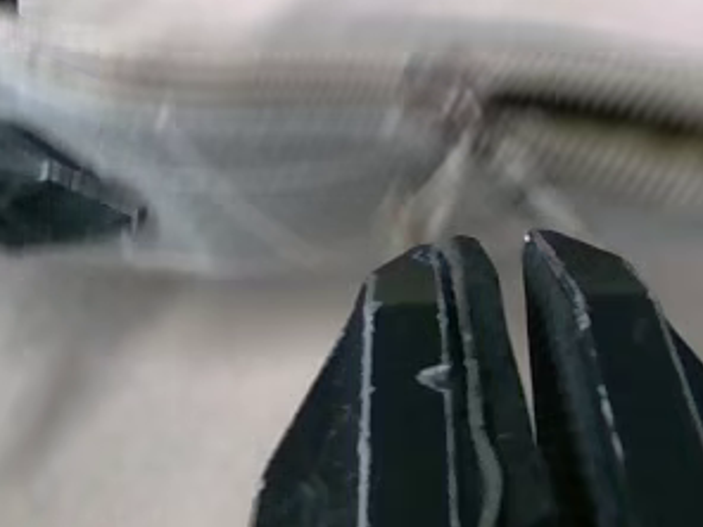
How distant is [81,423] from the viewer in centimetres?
23.8

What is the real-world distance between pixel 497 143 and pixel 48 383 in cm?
17.5

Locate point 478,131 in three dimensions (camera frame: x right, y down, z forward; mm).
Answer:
(14, -15, 105)

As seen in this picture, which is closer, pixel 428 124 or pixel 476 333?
pixel 476 333

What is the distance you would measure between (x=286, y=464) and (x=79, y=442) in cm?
18.1

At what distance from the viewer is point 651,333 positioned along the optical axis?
73mm

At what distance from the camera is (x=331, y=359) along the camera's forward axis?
7.4 cm

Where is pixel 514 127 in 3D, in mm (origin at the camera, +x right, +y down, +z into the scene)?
(19, -16, 105)

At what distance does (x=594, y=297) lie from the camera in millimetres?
76

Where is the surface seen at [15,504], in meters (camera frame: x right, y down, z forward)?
(-0.079, 0.057, 0.232)

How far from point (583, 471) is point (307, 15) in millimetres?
253

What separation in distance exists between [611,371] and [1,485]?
0.201 m

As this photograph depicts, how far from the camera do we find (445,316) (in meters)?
0.076

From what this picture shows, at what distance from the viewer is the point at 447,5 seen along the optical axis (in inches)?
11.09

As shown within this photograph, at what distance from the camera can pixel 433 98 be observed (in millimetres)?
104

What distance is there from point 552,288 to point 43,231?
0.139 metres

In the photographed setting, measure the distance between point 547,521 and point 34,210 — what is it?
0.150 metres

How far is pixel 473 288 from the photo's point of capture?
8.0 cm

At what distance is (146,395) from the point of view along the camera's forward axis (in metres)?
0.236
